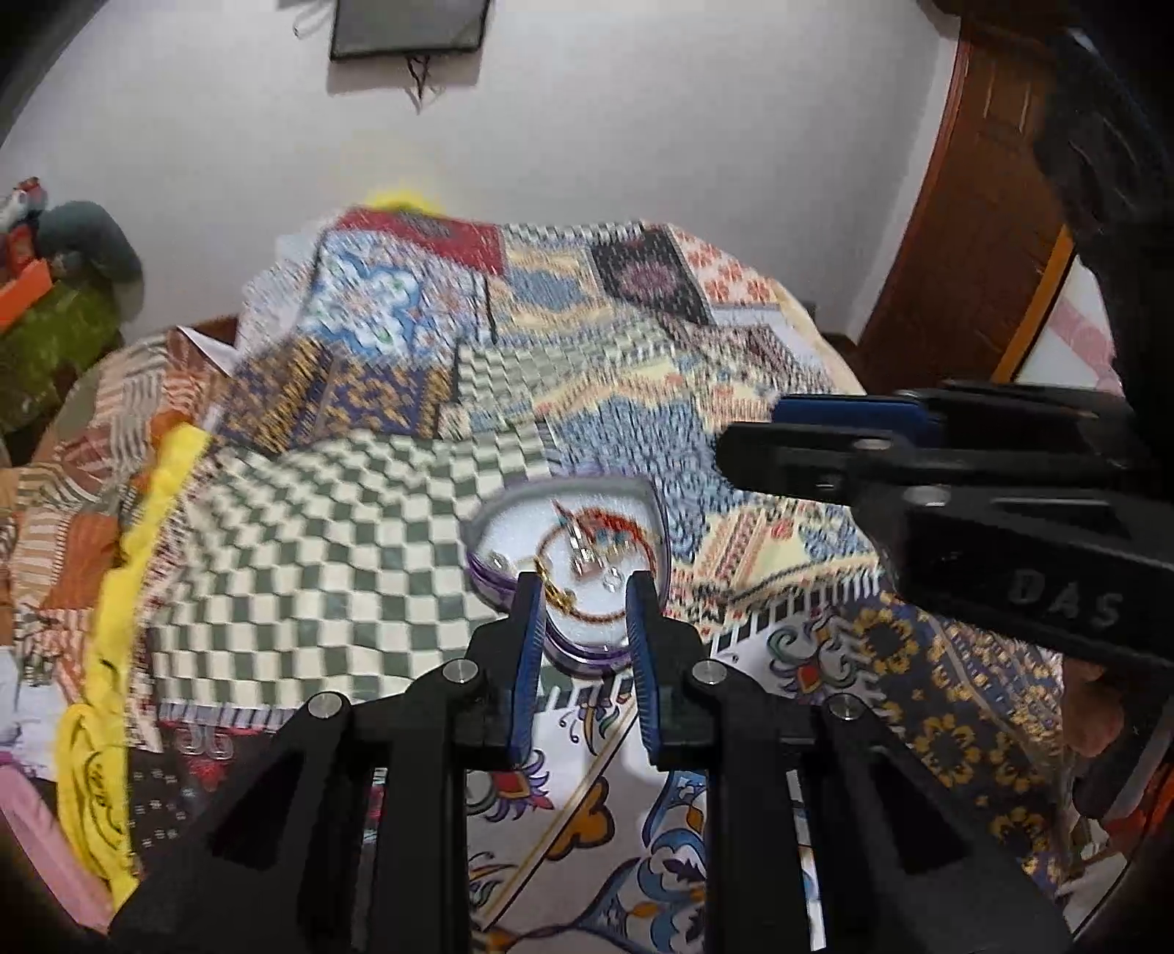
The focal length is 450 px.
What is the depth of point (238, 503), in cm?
21.3
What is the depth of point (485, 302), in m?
0.49
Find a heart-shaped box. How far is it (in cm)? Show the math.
Location: (507, 507)
Endpoints: (561, 477), (575, 677)
Apparent span = √((575 − 561)² + (677 − 477)²) = 200 px
Real span ≈ 10.2 cm
Distance from the camera = focal length × real span ÷ apparent span = 450 × 10.2 ÷ 200 = 22.9 cm
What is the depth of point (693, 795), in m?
0.14
